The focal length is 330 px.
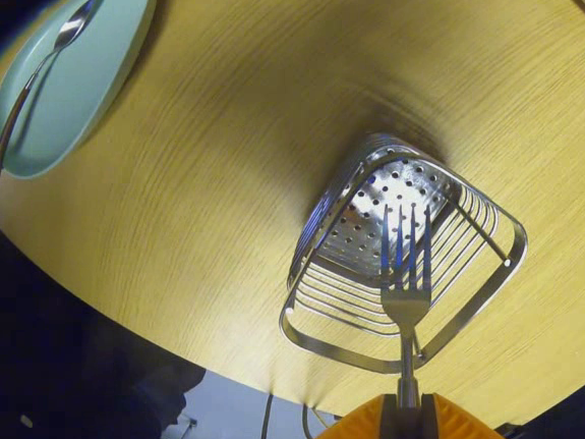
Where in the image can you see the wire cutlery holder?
(468, 292)

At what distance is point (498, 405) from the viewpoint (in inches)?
11.04

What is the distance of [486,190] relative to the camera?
194 mm

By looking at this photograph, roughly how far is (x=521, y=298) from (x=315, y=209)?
0.622ft

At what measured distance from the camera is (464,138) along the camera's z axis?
186mm

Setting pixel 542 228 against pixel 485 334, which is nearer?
pixel 542 228

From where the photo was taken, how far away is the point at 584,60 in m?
0.146

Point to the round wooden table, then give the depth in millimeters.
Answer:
(326, 53), 183 millimeters

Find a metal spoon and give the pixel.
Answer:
(75, 23)

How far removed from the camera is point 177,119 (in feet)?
0.680

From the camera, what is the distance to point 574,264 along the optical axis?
200 millimetres

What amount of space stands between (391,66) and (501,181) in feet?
0.375

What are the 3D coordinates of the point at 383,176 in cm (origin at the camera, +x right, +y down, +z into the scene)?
(5.3, -3.0, 19.7)

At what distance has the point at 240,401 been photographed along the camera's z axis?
1.232 metres

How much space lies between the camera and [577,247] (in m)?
0.194

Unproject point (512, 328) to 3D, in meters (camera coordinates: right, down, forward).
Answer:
(0.190, 0.110, 0.232)

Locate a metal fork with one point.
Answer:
[405, 269]

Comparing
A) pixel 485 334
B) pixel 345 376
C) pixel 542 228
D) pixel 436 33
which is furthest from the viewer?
pixel 345 376

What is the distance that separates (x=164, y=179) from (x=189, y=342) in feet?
0.519

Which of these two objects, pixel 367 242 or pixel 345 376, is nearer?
pixel 367 242

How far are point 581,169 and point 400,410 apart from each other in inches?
8.90

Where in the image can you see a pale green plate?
(97, 68)
